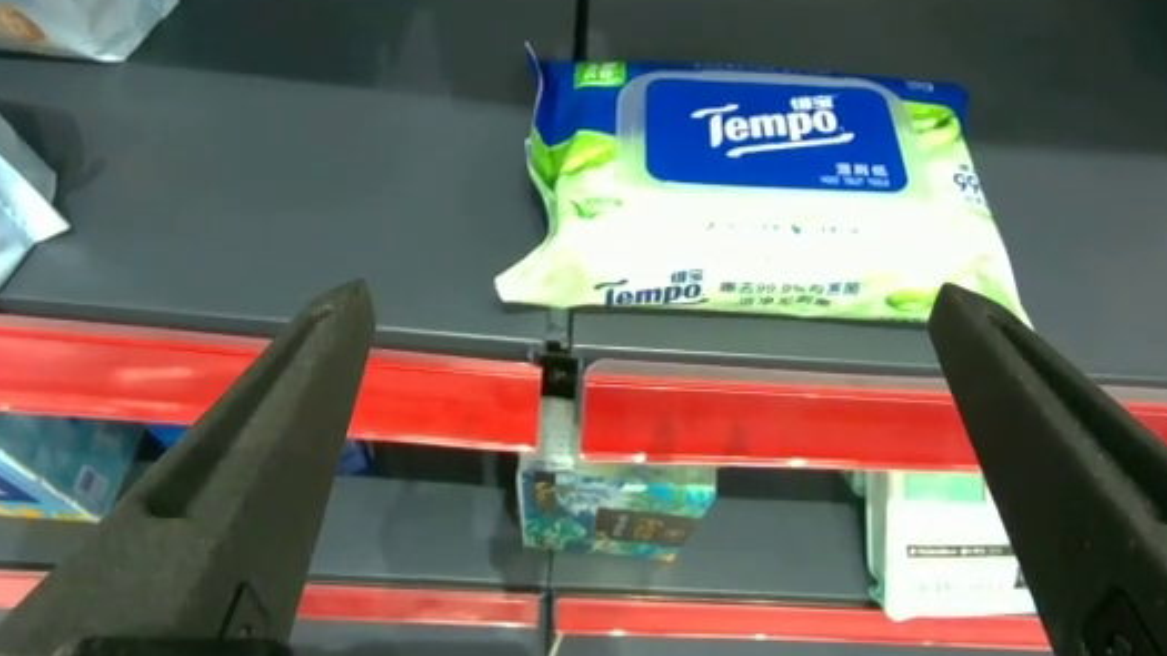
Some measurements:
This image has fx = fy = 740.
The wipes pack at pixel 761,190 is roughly 10.3 cm across.
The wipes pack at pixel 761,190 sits 27.1 cm from the camera.
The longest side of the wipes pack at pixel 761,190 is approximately 17.5 cm.
